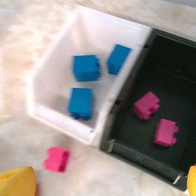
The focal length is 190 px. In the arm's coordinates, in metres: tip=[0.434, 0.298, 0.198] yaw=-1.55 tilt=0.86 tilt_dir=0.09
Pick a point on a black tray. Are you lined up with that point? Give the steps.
Black tray: at (187, 74)
Where the gripper would land if lowered straight down: (122, 182)
Gap right in the image ≈ 0.107 m
Gap up in the image ≈ 0.155 m
Image right, in the arm's axes = (cos(yaw), sin(yaw)) = (cos(-1.55), sin(-1.55)) = (0.021, -1.000)
Image up, in the arm's axes = (-sin(yaw), cos(yaw)) = (1.000, 0.021)
Move = gap right × image right + gap up × image up = 0.107 × (0.021, -1.000) + 0.155 × (1.000, 0.021) = (0.157, -0.104) m
New position = tip + move = (0.434, 0.298) + (0.157, -0.104) = (0.591, 0.194) m
Length of the move = √(0.157² + (-0.104)²) = 0.188 m
Lined up (within 0.02 m)? 0.188 ≥ 0.02, so no
